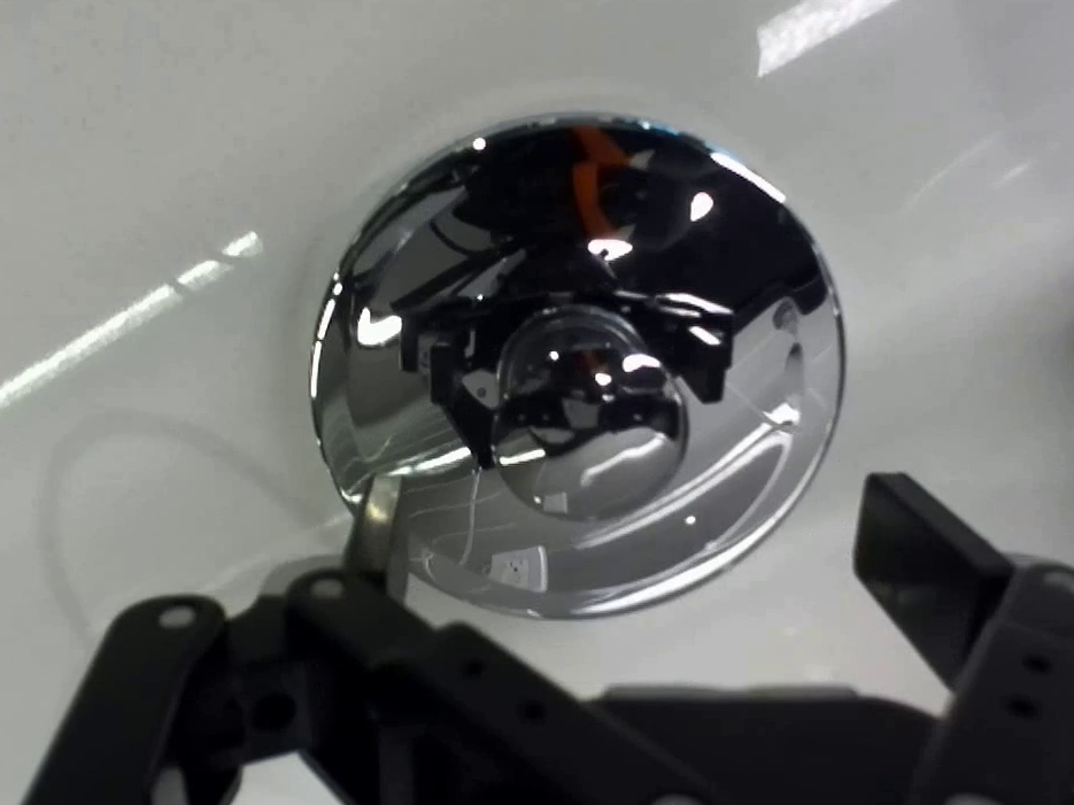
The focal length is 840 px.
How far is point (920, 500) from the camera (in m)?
0.144
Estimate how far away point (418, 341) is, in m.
0.196
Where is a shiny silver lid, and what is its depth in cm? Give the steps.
Pixel: (581, 244)
Edges: (311, 367), (842, 367)
Size in pixels = 842 - 311 = 531 px
True size ≈ 12.8 cm
Distance = focal length · true size / size in pixels = 840 · 12.8 / 531 = 20.2 cm
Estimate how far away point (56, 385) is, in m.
0.219
